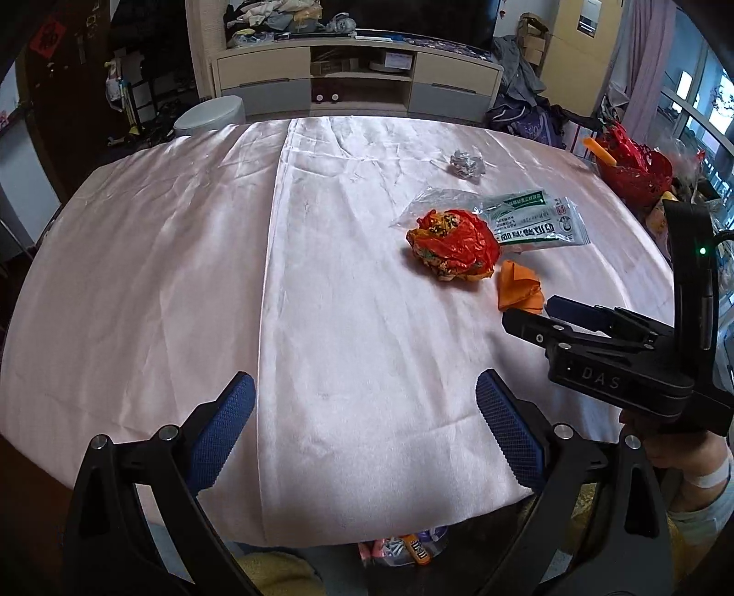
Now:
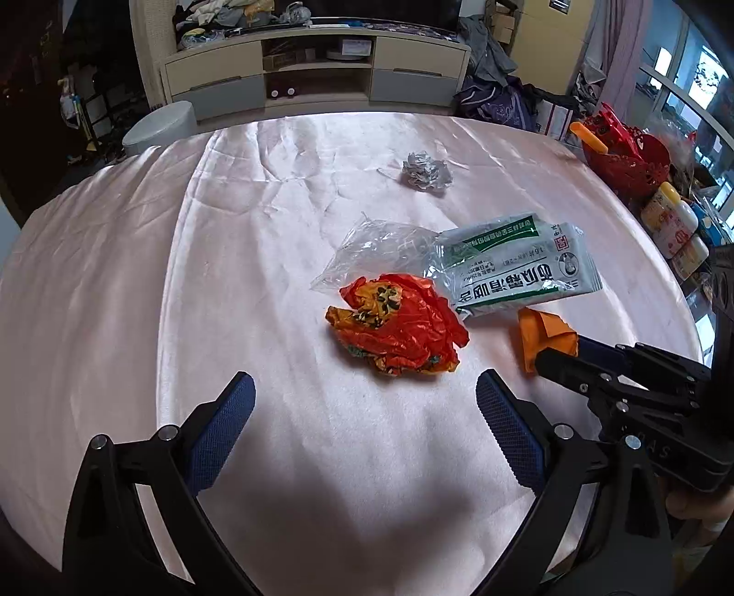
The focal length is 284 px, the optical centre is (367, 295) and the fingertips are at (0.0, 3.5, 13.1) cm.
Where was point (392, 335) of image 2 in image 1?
[452, 244]
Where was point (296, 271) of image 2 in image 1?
[378, 215]
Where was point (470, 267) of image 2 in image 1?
[499, 222]
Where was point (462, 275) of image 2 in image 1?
[494, 226]
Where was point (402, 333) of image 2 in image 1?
[458, 243]
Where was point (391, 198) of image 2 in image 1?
[441, 181]
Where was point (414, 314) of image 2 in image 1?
[466, 231]
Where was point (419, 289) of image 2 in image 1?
[469, 218]
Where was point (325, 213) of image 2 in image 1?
[394, 184]
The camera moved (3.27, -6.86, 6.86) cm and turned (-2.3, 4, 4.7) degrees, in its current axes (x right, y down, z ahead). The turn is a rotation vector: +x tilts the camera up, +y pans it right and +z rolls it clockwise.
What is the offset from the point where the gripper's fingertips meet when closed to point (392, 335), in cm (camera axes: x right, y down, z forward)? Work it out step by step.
In image 1: (452, 244)
Lens distortion: small
With the camera's turn undone = (452, 244) rotated by (2.3, -4, -4.7) degrees = (427, 227)
Parallax in y = 227 - 335 = -108 px
Pixels from centre = 227 - 295 = -68 px
Depth = (focal length × move down - pixels from centre × move ahead) / parallax = (284 × (-6.86) - (-68) × 6.86) / (-108) = (-1948.24 - (-466.48)) / (-108) = -1481.76 / (-108) = 13.7 cm
Right of the camera = (x - centre x) × depth / focal length = (392 - 367) × 13.7 / 284 = 1.2 cm
Down from the camera = (y - centre y) × depth / focal length = (335 - 295) × 13.7 / 284 = 1.9 cm
Offset = (right, down, depth) - fingertips = (1.2, 1.9, 13.7) - (0.0, 3.5, 13.1) = (1.2, -1.6, 0.6) cm
Would the fingertips close on that exact spot? maybe
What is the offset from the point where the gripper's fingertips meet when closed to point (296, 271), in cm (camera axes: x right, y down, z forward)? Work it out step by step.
In image 1: (378, 215)
Lens distortion: small
With the camera's turn undone = (378, 215) rotated by (2.3, -4, -4.7) degrees = (351, 203)
Parallax in y = 203 - 271 = -68 px
Pixels from centre = 203 - 295 = -92 px
Depth = (focal length × move down - pixels from centre × move ahead) / parallax = (284 × (-6.86) - (-92) × 6.86) / (-68) = (-1948.24 - (-631.12)) / (-68) = -1317.12 / (-68) = 19.4 cm
Right of the camera ≈ -5.0 cm
Down from the camera ≈ -1.7 cm
Offset = (right, down, depth) - fingertips = (-5.0, -1.7, 19.4) - (0.0, 3.5, 13.1) = (-5.0, -5.2, 6.3) cm
Would the fingertips close on that exact spot? no
